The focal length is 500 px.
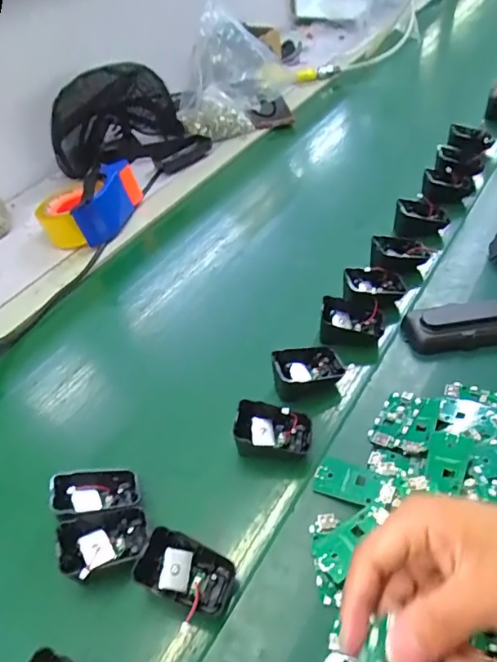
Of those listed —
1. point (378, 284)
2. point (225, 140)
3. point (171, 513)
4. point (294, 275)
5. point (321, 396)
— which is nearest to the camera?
point (321, 396)

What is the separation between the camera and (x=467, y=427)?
0.432 metres

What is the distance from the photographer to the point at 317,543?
1.250ft

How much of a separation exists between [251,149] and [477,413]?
27.20 inches

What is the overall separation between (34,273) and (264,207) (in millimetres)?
517

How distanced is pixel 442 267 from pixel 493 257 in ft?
0.204

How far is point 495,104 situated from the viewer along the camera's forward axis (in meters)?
0.815

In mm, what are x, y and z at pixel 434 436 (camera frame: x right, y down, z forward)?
(158, 90, 424)

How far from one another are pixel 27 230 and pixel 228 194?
387mm

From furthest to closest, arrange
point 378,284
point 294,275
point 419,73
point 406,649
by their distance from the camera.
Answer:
1. point 419,73
2. point 294,275
3. point 378,284
4. point 406,649

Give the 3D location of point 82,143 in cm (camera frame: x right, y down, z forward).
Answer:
(-28.6, -32.3, 85.7)

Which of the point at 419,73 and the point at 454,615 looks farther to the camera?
the point at 419,73

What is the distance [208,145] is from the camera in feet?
2.961

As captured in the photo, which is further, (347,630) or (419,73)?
(419,73)

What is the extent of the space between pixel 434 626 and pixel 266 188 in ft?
3.014

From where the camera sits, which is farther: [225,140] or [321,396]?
[225,140]

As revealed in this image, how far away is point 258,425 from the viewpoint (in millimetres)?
447

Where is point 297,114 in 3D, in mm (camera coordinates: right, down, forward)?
(112, -493, 1131)

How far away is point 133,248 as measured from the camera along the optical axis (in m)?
0.791

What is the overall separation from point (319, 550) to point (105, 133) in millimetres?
866

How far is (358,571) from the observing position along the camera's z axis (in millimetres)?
256

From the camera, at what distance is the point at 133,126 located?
0.941m

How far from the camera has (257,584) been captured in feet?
1.203
